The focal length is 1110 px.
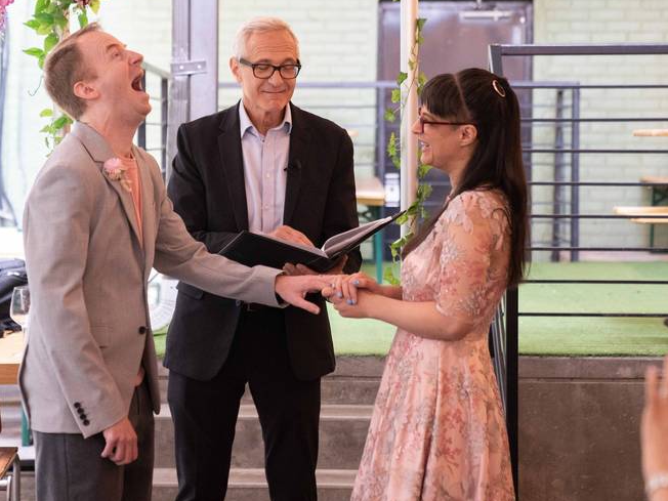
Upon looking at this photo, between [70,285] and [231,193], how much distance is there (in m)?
0.90

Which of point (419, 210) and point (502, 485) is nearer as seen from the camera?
point (502, 485)

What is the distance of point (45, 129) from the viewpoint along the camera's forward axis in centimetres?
338

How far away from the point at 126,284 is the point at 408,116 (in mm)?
1810

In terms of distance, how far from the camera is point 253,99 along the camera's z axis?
10.2ft

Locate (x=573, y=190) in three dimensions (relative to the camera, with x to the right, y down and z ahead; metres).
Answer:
(1.87, -0.47, 8.78)

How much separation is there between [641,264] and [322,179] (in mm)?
6396

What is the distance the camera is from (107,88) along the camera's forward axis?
8.16ft

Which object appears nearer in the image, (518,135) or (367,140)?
(518,135)

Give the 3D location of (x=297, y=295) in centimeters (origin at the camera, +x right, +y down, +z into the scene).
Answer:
(-10, 12, 294)

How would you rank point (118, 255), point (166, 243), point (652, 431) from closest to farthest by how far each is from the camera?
1. point (652, 431)
2. point (118, 255)
3. point (166, 243)

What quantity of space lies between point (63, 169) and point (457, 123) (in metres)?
0.94

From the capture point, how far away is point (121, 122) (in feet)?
8.23

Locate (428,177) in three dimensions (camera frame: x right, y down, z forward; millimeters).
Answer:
(809, -622, 9516)

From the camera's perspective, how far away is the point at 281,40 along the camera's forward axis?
119 inches

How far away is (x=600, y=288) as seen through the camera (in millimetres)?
7267

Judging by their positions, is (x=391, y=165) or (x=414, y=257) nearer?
(x=414, y=257)

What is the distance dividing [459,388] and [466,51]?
702 cm

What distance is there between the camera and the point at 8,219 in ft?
32.2

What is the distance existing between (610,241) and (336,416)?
584 cm

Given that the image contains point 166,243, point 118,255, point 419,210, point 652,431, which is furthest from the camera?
point 419,210

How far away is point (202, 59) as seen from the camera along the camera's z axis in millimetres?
4696

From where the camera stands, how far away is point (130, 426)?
2429 millimetres
